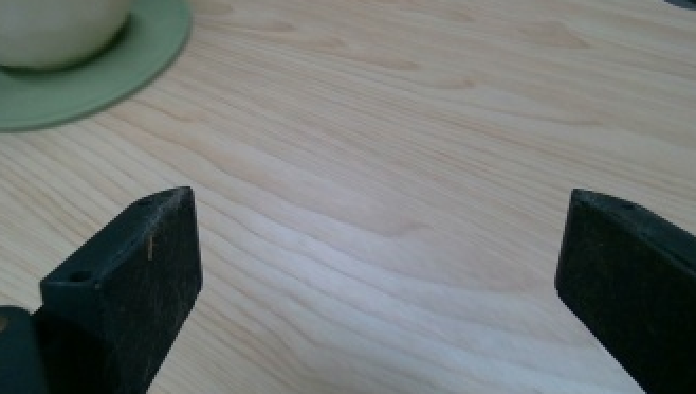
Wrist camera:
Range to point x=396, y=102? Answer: Depth: 0.243 m.
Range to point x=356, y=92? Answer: Depth: 0.249 m.
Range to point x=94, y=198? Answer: Depth: 0.213 m.
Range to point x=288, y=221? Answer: Depth: 0.200 m.
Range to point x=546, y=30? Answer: Depth: 0.275 m.
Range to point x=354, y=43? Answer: Depth: 0.275 m.
